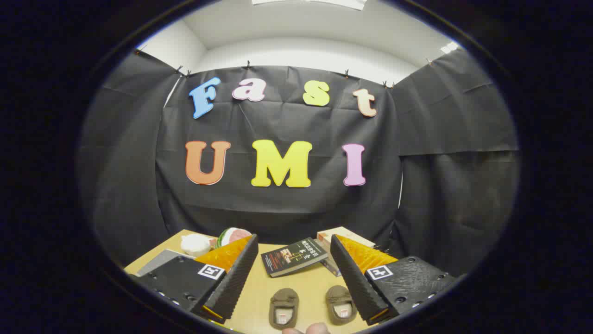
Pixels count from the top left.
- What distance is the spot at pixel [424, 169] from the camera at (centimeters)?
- approximately 75.0cm
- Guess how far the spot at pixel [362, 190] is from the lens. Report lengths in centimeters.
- approximately 93.4cm
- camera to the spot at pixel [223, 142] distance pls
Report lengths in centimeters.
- approximately 84.2cm
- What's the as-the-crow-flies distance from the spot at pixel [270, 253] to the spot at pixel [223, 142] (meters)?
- approximately 0.779m
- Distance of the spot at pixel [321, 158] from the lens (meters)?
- approximately 0.905m
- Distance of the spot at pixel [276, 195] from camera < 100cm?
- yep
